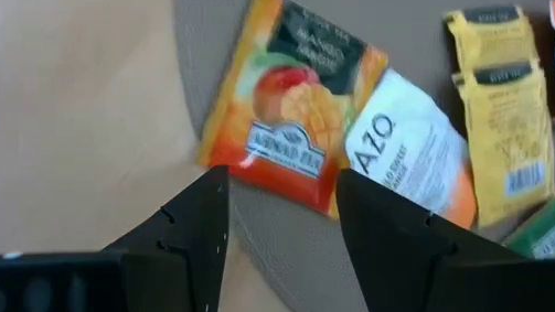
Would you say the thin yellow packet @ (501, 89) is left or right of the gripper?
Right
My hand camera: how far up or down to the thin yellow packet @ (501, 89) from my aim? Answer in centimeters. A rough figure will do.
Up by 1cm
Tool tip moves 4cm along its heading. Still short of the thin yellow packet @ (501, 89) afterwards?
Yes
